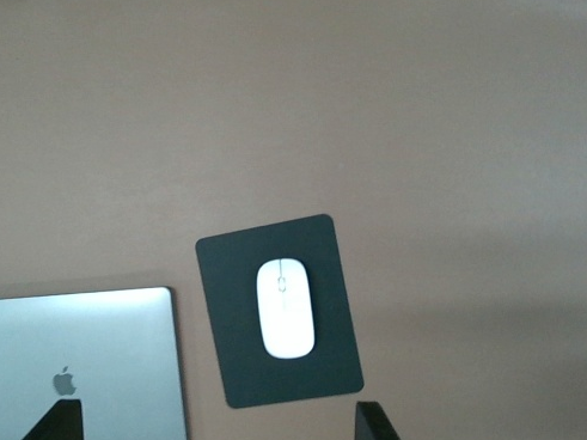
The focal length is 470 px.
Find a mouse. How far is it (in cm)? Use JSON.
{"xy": [285, 307], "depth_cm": 51.8}
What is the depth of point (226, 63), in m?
0.536
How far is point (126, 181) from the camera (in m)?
0.562
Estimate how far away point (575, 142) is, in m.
0.485
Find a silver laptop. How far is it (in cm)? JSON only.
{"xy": [102, 349], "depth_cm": 56.8}
